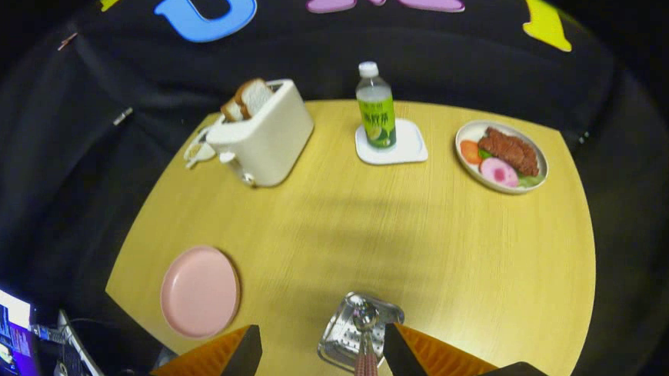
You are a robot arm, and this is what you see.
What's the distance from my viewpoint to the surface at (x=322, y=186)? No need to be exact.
19 in.
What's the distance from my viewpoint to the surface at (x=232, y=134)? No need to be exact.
16 in.
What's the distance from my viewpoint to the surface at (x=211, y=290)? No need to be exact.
15 in.
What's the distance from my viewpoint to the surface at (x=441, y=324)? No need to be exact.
10 in.
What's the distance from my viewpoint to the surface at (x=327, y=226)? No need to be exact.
16 in.
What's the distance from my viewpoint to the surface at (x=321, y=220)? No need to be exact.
17 in.
